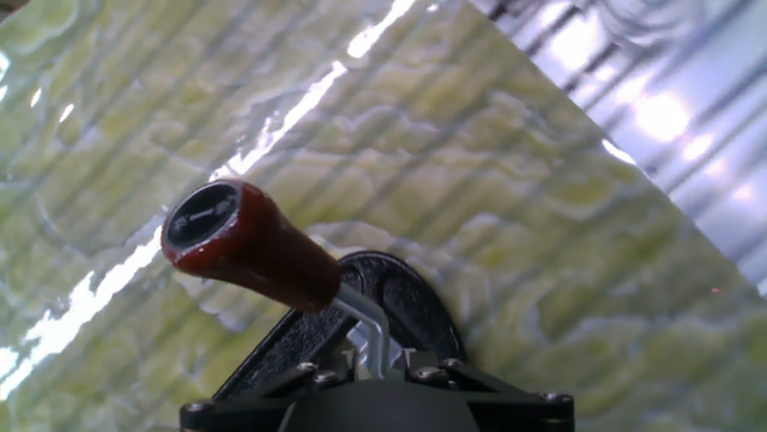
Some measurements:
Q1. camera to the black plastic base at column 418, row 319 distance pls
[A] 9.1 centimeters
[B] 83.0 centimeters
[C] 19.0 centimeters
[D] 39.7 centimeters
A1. D

